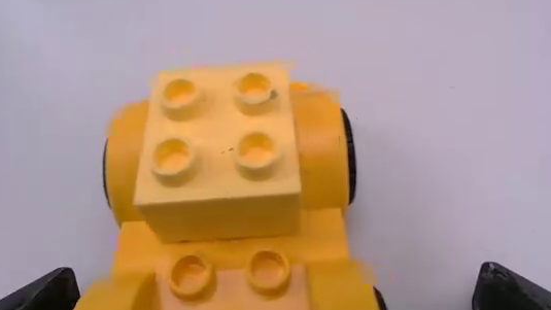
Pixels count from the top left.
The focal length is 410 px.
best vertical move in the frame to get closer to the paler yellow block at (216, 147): up
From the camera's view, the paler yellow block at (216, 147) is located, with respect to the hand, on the left.
